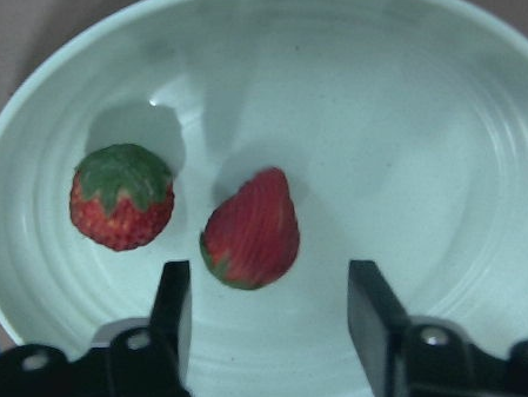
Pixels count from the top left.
the small red strawberry at (121,191) - width: 3.0 cm.
depth of the plate: 17.2 cm.
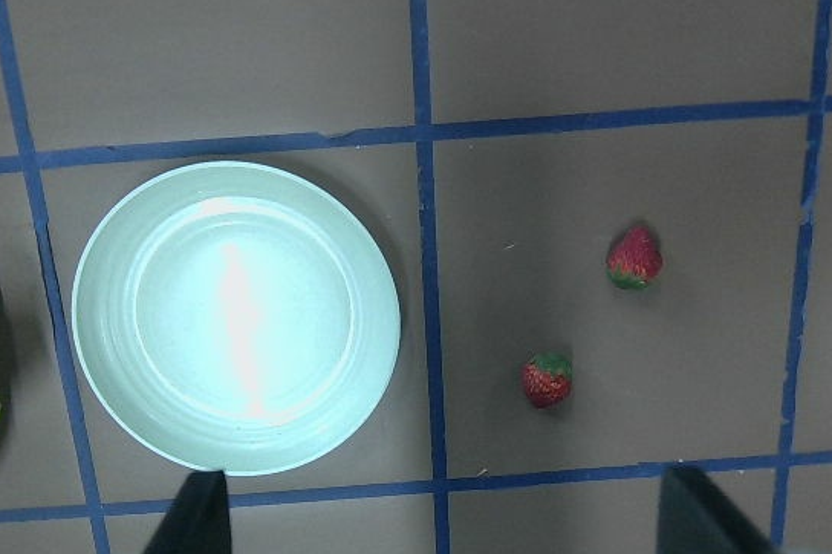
depth of the small red strawberry at (548,374): 44.8 cm.
